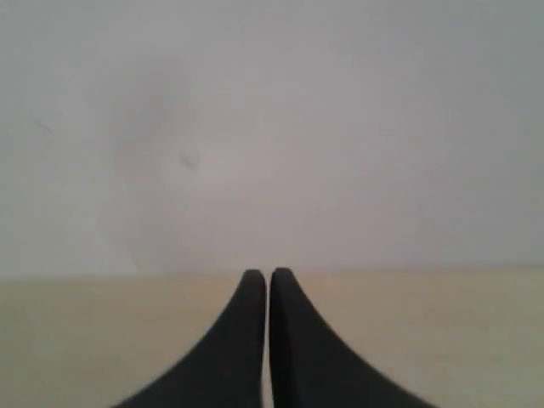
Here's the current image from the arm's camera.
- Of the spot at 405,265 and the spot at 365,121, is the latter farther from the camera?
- Nope
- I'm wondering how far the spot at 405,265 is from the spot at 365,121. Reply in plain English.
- The straight-line distance between the spot at 365,121 and the spot at 405,265 is 0.238 m.
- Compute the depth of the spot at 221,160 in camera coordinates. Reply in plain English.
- The camera sees the spot at 221,160 at a depth of 0.533 m.
